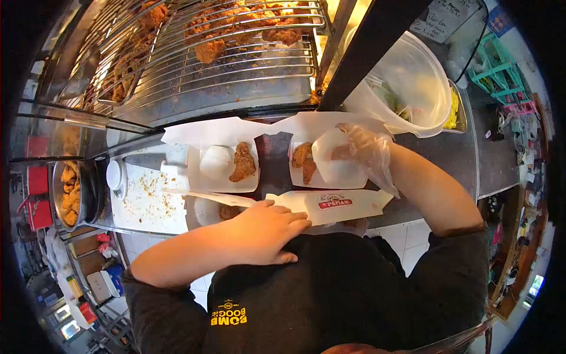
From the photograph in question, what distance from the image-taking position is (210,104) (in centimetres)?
34.2

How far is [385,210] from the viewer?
0.416 metres

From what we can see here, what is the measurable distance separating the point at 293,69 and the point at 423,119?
32.8 cm

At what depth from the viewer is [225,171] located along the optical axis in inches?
17.53

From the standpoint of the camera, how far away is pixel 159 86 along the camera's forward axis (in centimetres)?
34.1

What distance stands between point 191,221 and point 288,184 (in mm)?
277

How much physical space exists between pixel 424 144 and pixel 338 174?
38.5 cm

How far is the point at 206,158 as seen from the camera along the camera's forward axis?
43.3cm

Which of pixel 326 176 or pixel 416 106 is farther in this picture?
pixel 416 106

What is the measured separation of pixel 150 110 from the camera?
0.345 meters

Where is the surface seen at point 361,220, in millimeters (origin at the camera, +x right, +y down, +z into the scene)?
(194, 98, 412)

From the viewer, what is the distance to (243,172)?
43.2 centimetres

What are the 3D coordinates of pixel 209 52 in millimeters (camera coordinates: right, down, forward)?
(-135, -236, 251)

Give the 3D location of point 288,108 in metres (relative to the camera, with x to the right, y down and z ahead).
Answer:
(0.010, -0.143, 0.338)

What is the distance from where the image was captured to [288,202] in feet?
1.182

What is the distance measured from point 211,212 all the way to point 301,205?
23.4 centimetres

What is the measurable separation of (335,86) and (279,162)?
0.818ft

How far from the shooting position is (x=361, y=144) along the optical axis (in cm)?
24.4

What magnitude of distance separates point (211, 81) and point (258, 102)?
5.11 inches
